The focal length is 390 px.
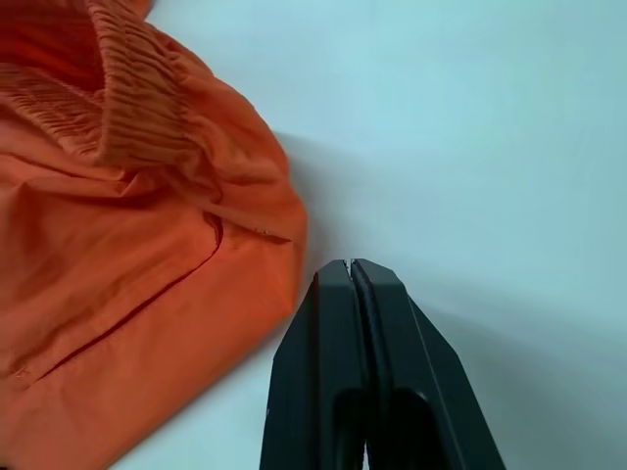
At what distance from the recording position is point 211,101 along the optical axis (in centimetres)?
13.0

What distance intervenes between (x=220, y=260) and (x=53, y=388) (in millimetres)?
89

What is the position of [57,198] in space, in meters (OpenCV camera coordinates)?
(-0.119, -0.017, 0.180)

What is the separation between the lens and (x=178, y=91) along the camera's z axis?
0.13 metres

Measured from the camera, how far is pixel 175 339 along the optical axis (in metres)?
0.16

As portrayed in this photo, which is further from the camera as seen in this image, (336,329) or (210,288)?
(210,288)

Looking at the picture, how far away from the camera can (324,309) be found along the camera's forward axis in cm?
7.0

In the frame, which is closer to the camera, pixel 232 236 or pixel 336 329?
pixel 336 329

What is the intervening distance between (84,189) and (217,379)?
10.8cm

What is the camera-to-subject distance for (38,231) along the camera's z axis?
0.18 meters

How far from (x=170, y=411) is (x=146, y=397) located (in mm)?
11

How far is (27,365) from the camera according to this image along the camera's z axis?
16.5cm

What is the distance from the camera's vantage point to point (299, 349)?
0.07m

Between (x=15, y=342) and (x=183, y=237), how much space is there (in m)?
0.09

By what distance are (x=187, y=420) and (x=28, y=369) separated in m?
0.07

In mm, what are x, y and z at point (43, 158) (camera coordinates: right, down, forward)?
(-128, -37, 184)

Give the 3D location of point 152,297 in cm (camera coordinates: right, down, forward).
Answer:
(-6.8, 2.7, 16.7)

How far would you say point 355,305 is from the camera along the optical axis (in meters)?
0.07

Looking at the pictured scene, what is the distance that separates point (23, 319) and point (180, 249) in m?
0.08

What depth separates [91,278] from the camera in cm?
17.2
